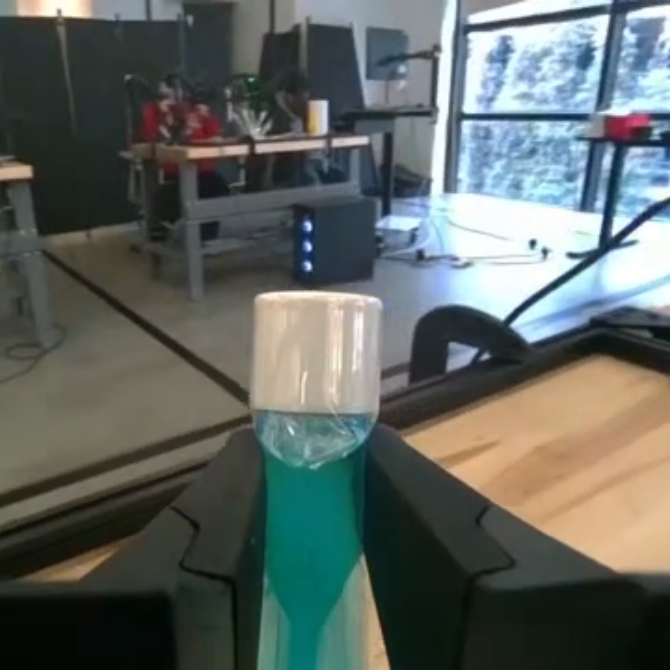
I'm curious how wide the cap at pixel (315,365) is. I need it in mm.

Roughly 20 mm

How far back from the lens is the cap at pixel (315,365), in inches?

Roughly 3.6 in

